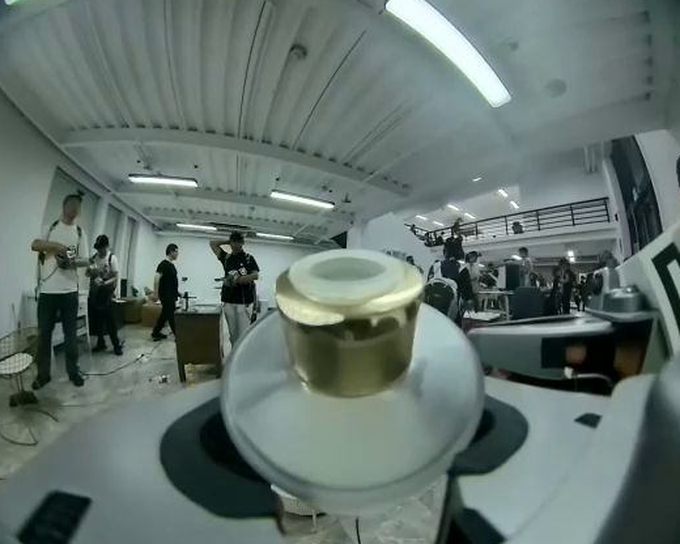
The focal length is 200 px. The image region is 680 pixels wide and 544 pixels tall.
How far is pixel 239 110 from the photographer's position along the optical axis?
1.637 m

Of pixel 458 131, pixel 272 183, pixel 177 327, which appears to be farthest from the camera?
pixel 272 183

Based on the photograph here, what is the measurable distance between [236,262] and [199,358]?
109.8cm

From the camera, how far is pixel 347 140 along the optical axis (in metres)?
2.237

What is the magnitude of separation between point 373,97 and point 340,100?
0.320m

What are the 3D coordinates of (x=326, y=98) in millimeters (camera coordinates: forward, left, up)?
(1583, 143, 1703)

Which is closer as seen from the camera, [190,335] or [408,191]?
[190,335]

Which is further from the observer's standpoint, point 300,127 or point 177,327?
point 300,127

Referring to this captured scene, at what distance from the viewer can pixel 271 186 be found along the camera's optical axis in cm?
346.2

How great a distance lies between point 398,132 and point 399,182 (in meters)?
1.240

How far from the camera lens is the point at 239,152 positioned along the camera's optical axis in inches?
81.53

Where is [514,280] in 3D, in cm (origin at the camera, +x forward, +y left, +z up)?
(266.3, -292.3, -13.2)

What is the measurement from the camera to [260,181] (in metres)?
3.243

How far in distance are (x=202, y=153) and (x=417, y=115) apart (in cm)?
285.0

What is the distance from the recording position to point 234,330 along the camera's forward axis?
2.013 metres

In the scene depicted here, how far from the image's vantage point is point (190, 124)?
1.685 metres

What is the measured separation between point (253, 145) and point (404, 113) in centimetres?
180.7

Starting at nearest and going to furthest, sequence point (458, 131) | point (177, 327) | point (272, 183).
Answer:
point (177, 327)
point (458, 131)
point (272, 183)

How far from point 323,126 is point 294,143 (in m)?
0.489

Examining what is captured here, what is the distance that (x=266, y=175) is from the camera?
307.6 cm

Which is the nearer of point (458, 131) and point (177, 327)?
point (177, 327)

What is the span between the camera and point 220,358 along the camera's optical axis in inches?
69.79

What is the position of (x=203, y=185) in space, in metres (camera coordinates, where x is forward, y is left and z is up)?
(3.187, 2.604, 1.663)
